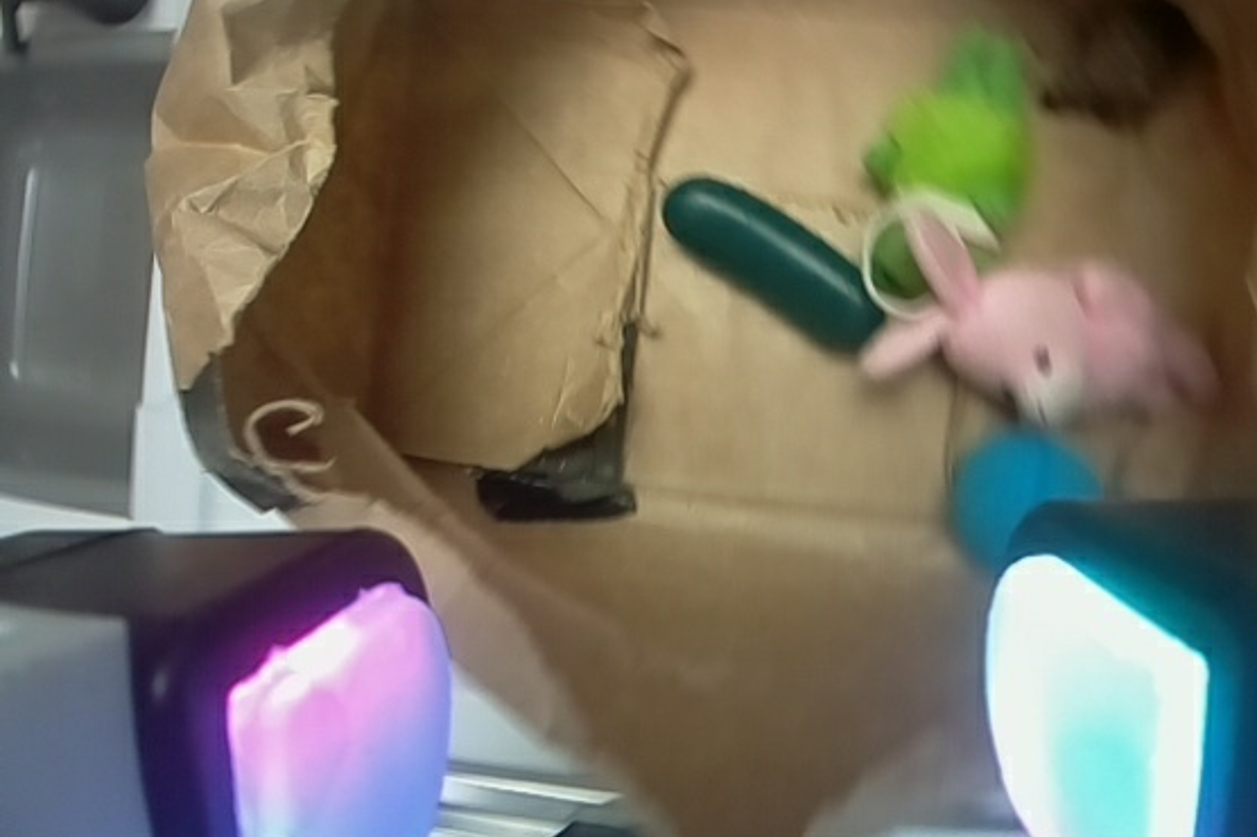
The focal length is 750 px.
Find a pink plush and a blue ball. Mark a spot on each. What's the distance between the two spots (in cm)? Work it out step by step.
Pink plush: at (1072, 342), depth ≈ 18.8 cm
Blue ball: at (1023, 471), depth ≈ 19.5 cm
Gap in the image plane ≈ 3.6 cm
Depth gap = 19.5 - 18.8 = 0.7 cm
Distance = √(gap in the image plane² + depth gap²) = √(3.6² + 0.7²) = 3.7 cm
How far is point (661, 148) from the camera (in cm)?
23.7
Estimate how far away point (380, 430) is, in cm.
23.6
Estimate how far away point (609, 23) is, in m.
0.237
